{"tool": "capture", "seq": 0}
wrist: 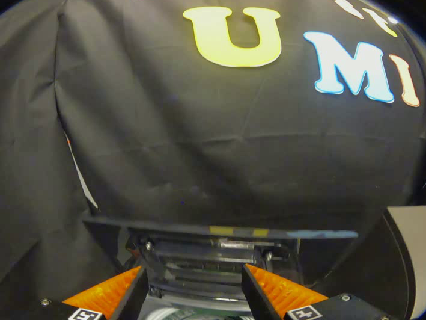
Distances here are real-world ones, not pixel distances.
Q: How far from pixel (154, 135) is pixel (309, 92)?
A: Roughly 56.2 cm
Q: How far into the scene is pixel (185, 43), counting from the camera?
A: Roughly 53.2 cm
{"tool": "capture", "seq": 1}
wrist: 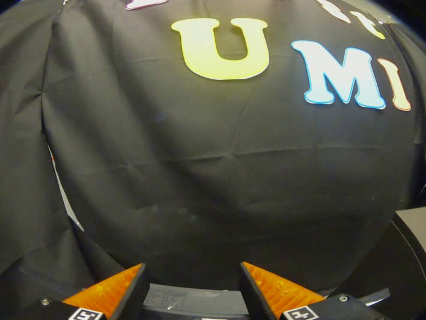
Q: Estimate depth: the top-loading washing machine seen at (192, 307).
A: Roughly 24.9 cm
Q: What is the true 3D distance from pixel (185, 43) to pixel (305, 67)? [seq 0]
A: Roughly 40.5 cm
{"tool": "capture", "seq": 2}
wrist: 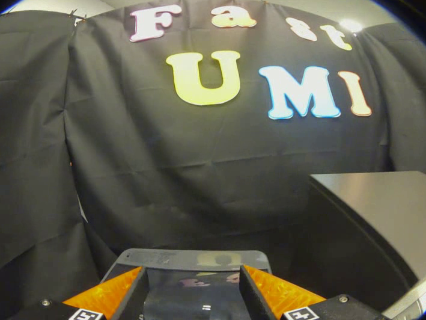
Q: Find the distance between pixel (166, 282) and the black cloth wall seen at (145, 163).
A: Roughly 56.9 cm
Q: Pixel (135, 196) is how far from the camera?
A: Roughly 78.1 cm
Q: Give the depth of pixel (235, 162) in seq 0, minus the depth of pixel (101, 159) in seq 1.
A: 12.4 cm
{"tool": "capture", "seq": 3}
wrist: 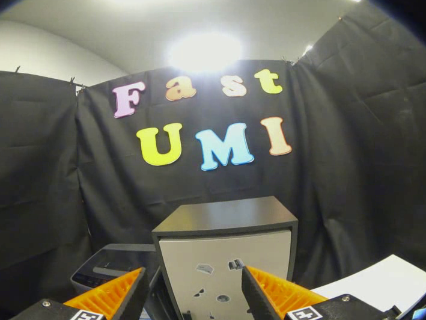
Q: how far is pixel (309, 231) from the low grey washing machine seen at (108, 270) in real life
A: Roughly 121.4 cm
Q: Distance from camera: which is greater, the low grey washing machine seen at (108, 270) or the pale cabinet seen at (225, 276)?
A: The low grey washing machine
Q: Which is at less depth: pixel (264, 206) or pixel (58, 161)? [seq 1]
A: Pixel (58, 161)
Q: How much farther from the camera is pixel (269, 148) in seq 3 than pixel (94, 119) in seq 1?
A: 72.9 cm
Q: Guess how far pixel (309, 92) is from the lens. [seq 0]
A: Roughly 59.1 cm
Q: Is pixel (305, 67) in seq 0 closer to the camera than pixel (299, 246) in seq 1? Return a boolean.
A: True
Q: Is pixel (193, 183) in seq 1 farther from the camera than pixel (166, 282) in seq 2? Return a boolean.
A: True
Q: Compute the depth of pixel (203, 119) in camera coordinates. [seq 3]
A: Roughly 133.6 cm
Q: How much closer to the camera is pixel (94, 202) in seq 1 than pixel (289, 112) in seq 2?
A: 24.5 cm
